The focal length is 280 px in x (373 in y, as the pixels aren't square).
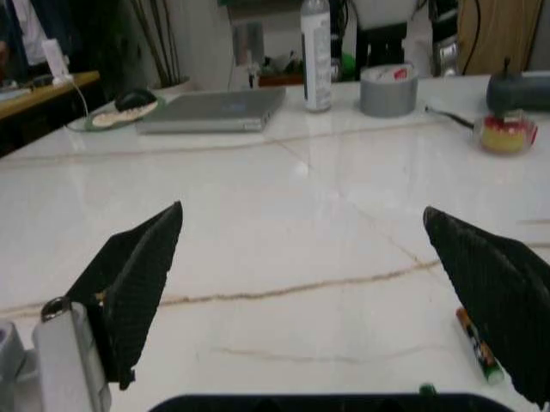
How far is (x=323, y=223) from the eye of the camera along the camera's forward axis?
31.5 centimetres

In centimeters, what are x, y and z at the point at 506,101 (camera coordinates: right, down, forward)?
(37.2, -12.7, 43.8)

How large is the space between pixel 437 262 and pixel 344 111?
35.4cm

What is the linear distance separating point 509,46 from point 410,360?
2.021m

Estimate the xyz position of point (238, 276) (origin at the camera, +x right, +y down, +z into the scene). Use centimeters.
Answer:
(-3.4, 5.1, 27.5)

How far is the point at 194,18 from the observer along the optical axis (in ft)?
7.865

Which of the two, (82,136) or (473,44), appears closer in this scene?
(82,136)

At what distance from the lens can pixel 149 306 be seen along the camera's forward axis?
0.289 ft

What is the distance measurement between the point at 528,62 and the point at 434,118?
1.688m

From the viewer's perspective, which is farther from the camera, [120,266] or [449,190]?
[449,190]

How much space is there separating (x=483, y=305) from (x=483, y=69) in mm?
2075

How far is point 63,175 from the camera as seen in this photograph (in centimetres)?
51.9

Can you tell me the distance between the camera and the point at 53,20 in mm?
1736

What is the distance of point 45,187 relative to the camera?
1.613 feet

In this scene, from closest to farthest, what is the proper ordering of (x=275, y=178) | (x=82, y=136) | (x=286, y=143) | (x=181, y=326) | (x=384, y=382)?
(x=384, y=382)
(x=181, y=326)
(x=275, y=178)
(x=286, y=143)
(x=82, y=136)

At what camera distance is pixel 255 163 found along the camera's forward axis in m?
0.443

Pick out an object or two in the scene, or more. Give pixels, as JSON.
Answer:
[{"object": "small battery-like stick", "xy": [477, 344]}]

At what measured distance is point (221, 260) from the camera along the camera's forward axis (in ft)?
0.966
